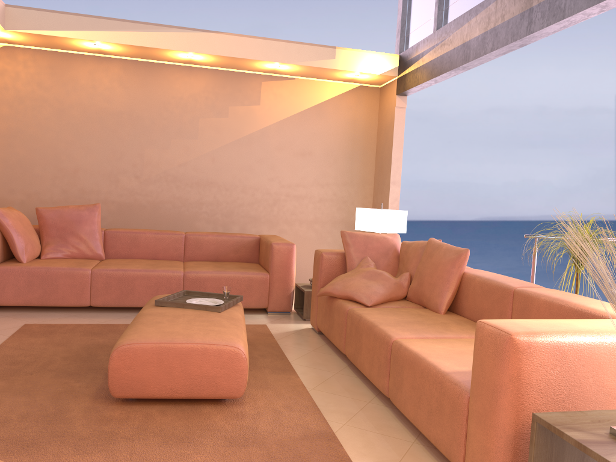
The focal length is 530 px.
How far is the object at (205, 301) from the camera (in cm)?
342.6
